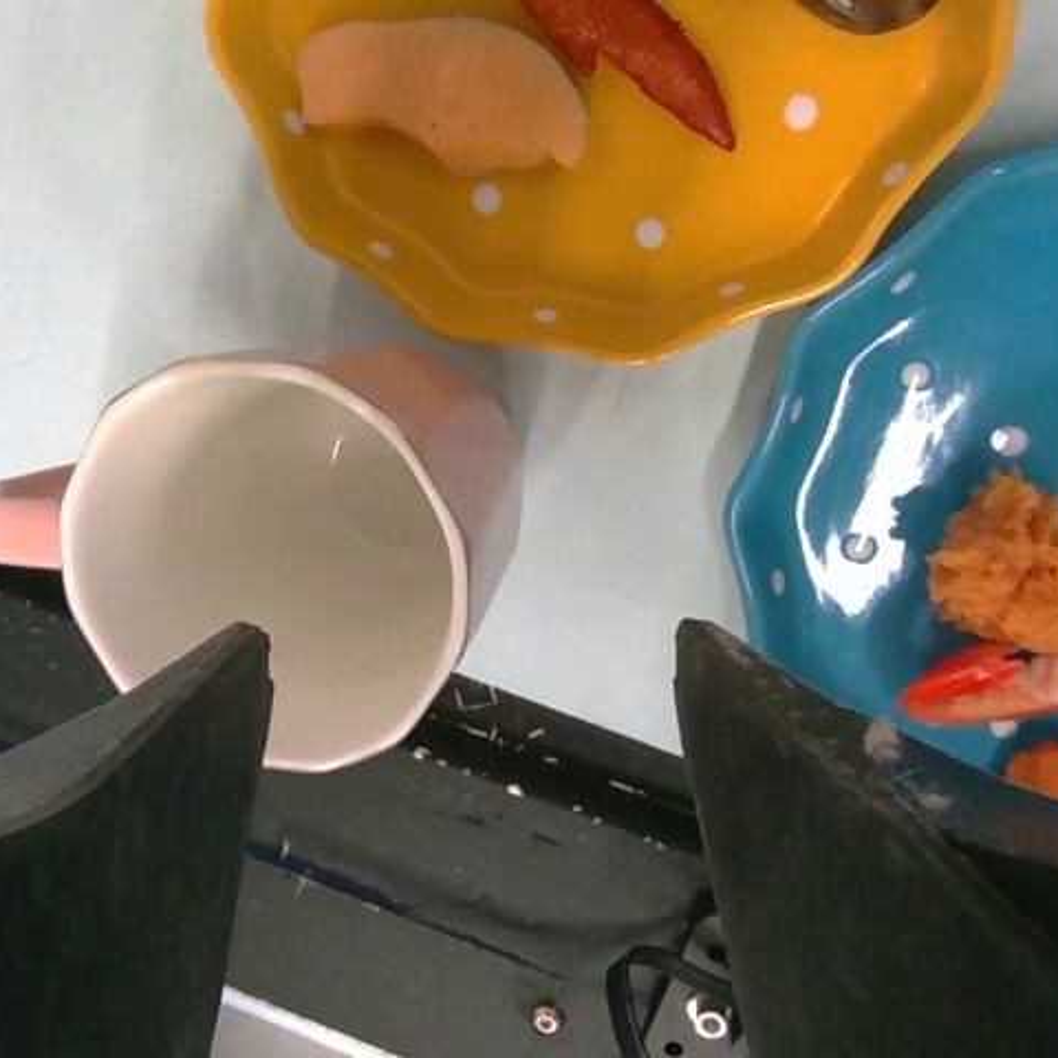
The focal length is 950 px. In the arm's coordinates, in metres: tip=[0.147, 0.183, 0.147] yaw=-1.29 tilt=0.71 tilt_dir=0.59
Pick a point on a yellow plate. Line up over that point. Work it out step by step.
Yellow plate: at (607, 258)
Spot straight below the gripper: (589, 496)
Gap right in the image ≈ 0.005 m
Gap up in the image ≈ 0.066 m
Image right, in the arm's axes = (cos(yaw), sin(yaw)) = (cos(-1.29), sin(-1.29)) = (0.277, -0.961)
Image up, in the arm's axes = (-sin(yaw), cos(yaw)) = (0.961, 0.277)
Move = gap right · image right + gap up · image up = 0.005 · (0.277, -0.961) + 0.066 · (0.961, 0.277) = (0.065, 0.013) m
New position = tip + move = (0.147, 0.183) + (0.065, 0.013) = (0.212, 0.196) m
Length of the move = √(0.065² + 0.013²) = 0.066 m
Lined up already (within 0.02 m)? 0.066 ≥ 0.02, so no
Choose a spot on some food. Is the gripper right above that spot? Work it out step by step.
Food: at (457, 82)
Spot straight below the gripper: (589, 496)
Gap right in the image ≈ -0.033 m
Gap up in the image ≈ 0.109 m
Image right, in the arm's axes = (cos(yaw), sin(yaw)) = (cos(-1.29), sin(-1.29)) = (0.277, -0.961)
Image up, in the arm's axes = (-sin(yaw), cos(yaw)) = (0.961, 0.277)
Move = gap right · image right + gap up · image up = -0.033 · (0.277, -0.961) + 0.109 · (0.961, 0.277) = (0.096, 0.062) m
New position = tip + move = (0.147, 0.183) + (0.096, 0.062) = (0.243, 0.245) m
Length of the move = √(0.096² + 0.062²) = 0.114 m
Lined up (within 0.02 m)? 0.114 ≥ 0.02, so no
